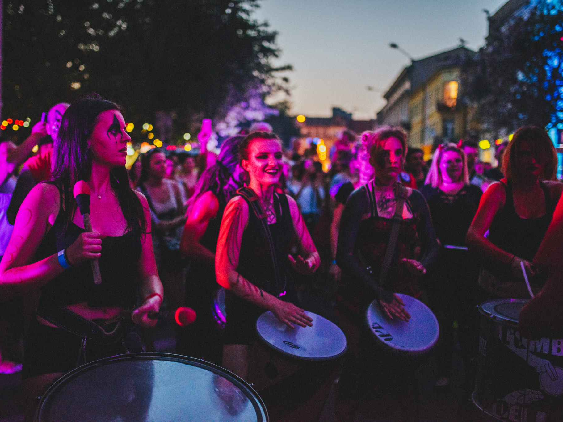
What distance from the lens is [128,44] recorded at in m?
19.0

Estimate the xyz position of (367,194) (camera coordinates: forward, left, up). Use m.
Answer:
(3.21, -0.57, 0.11)

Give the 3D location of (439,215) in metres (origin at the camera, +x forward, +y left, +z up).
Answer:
(4.62, -1.49, -0.04)

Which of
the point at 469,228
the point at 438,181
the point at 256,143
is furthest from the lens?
the point at 438,181

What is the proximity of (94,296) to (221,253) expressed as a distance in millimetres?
785

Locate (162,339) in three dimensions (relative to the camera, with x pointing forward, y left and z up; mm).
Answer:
(5352, 1320, -1433)

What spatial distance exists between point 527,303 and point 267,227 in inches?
53.1

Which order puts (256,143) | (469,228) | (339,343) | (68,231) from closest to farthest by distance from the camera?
1. (68,231)
2. (339,343)
3. (256,143)
4. (469,228)

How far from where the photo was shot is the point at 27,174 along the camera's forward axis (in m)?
3.75

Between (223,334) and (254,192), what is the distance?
2.92ft

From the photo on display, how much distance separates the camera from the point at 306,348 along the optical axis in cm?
237

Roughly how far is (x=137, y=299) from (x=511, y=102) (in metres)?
15.2

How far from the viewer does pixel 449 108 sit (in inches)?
1809

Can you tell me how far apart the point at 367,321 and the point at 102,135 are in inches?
65.9

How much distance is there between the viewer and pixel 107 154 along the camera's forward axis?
2124mm

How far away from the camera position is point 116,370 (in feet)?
5.86

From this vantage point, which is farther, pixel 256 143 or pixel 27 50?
pixel 27 50

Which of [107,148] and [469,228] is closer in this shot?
[107,148]

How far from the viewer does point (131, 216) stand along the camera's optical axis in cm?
221

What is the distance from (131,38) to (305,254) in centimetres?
1879

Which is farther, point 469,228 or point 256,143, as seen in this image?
point 469,228

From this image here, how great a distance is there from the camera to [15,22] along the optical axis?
13.7m

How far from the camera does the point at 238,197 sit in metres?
2.78
